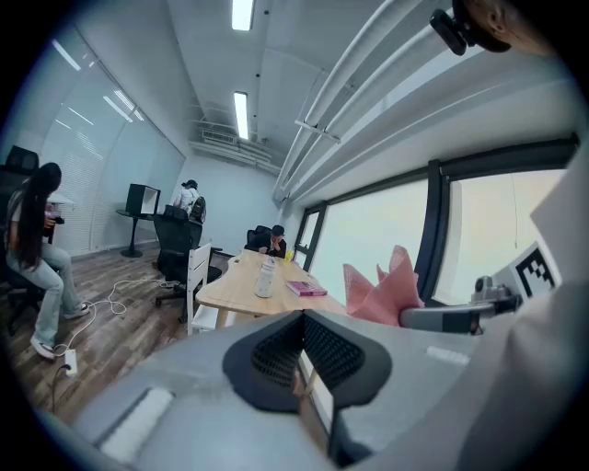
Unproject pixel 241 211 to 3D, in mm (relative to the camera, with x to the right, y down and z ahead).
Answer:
(-1596, -784, 3746)

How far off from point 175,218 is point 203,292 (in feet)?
4.614

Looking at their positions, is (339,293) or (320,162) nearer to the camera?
(339,293)

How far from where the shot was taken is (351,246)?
1.427 metres

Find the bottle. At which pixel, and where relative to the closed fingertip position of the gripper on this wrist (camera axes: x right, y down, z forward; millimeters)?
[266,275], offset (-150, 116, 503)

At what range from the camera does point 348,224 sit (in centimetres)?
156.2

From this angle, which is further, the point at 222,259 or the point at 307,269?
the point at 222,259

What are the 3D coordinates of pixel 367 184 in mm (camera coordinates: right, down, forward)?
(716, -555, 1278)

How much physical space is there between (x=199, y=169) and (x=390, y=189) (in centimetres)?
459.4

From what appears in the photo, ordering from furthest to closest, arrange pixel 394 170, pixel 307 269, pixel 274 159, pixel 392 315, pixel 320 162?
pixel 274 159 > pixel 307 269 > pixel 320 162 > pixel 394 170 > pixel 392 315

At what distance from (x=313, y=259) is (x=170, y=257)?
1.818 meters

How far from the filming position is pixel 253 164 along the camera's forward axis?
3455mm

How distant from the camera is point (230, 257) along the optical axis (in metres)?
3.709

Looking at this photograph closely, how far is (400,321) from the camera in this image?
0.127 metres

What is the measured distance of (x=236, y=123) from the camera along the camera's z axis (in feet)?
8.658

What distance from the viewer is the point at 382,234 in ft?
3.542

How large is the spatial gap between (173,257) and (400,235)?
1.929 meters

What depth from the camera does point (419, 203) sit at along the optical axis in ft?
2.594
